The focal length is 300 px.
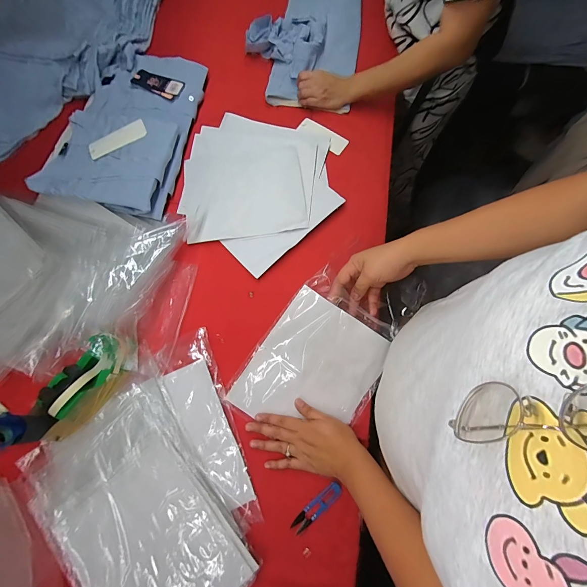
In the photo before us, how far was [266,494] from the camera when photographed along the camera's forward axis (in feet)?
1.666

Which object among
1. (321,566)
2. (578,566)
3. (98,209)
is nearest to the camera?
(578,566)

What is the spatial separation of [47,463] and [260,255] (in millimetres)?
528

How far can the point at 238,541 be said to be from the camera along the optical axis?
482 millimetres

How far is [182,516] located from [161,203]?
57.6 cm

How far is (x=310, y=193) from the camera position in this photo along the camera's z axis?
0.643 metres

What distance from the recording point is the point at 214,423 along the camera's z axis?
53.7 cm

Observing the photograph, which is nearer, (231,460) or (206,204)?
(231,460)

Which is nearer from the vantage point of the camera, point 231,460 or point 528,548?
point 528,548

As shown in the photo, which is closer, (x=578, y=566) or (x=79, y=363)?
(x=578, y=566)

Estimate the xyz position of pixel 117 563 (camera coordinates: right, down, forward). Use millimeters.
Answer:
(-281, 430, 478)

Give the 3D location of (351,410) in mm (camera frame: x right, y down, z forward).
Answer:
(105, 213, 544)

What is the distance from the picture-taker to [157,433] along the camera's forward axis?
52.1 cm

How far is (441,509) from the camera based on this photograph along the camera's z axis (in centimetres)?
21.3

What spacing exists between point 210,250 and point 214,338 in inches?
7.22

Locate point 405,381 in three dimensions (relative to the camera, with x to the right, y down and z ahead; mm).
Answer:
(134, 105, 358)

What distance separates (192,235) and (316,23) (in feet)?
1.973

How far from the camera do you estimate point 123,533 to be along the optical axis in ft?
1.598

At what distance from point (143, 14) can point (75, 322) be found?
82.3 cm

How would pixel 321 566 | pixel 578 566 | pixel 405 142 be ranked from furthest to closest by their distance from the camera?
pixel 405 142 → pixel 321 566 → pixel 578 566

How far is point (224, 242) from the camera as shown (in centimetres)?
62.6

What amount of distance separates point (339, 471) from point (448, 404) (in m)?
0.298

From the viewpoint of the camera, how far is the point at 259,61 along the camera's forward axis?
0.756 meters
